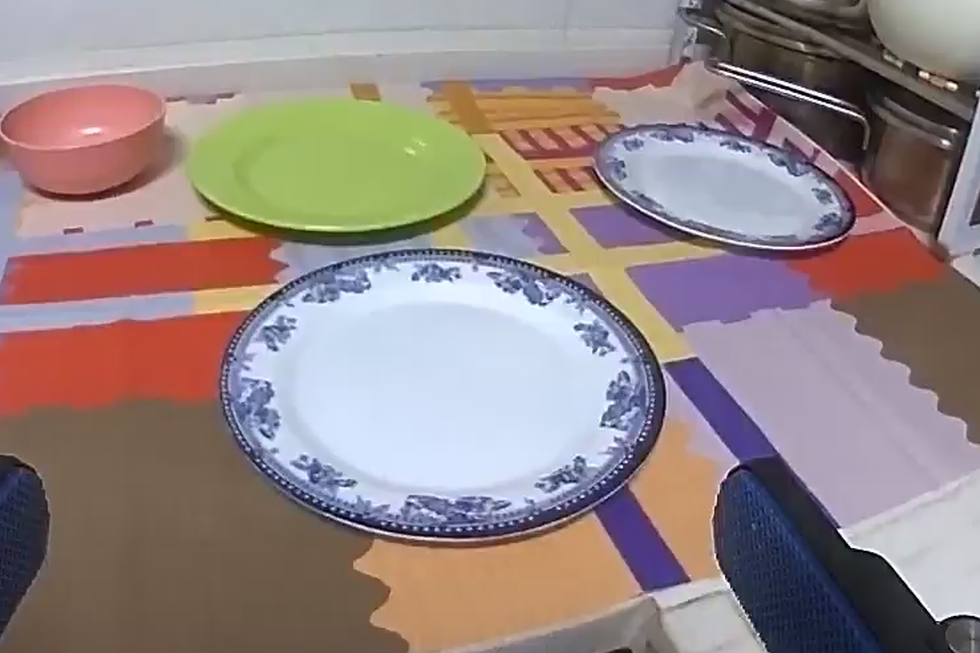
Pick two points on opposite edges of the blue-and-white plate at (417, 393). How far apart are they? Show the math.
Real span ≈ 21.8 cm
Edge pixels: (221, 395), (664, 395)
Span in the image = 664 - 221 = 443 px
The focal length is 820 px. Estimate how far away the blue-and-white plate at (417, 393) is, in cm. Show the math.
Depth = focal length * real span / span in the image = 820 * 21.8 / 443 = 40.4 cm
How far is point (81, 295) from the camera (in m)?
0.474
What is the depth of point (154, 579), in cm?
29.9
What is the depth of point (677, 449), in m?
0.373
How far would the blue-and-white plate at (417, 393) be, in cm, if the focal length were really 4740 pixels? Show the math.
Depth = focal length * real span / span in the image = 4740 * 21.8 / 443 = 233.3 cm
